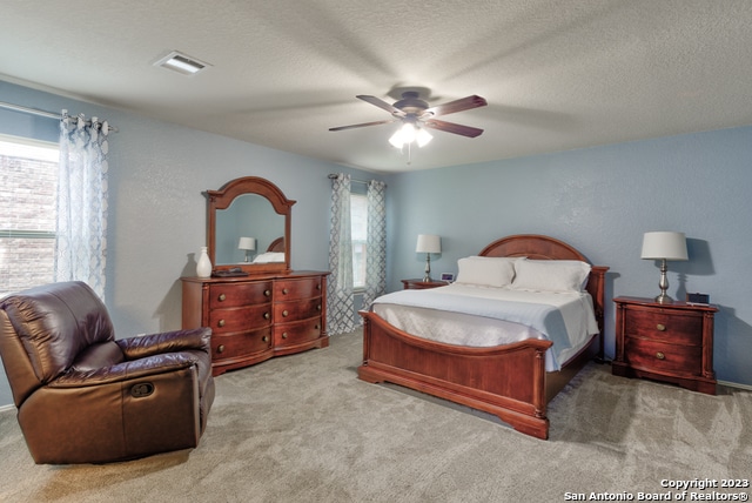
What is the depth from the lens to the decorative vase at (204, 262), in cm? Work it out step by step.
Edge pixels: (204, 246), (204, 278)
Real size across the view ≈ 31.8 cm
Size in the image = 278 − 246 = 32 px
Focal length ≈ 370 px
Distance from the camera = focal length × real size / size in the image = 370 × 31.8 / 32 = 367.7 cm
